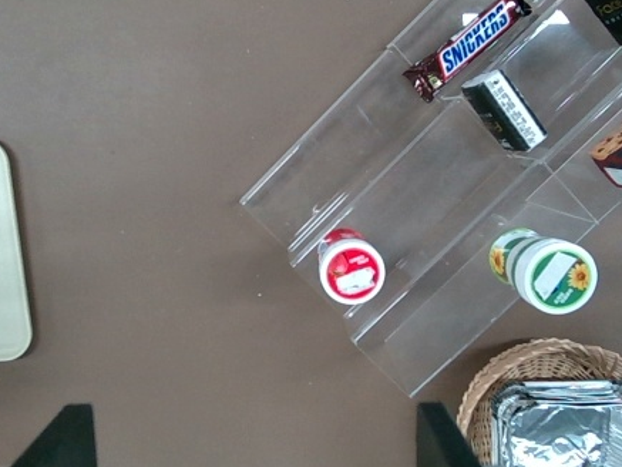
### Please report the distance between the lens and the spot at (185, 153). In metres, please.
~0.611 m

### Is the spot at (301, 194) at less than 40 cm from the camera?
Nope

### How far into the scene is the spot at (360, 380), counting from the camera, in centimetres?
~66.4 cm

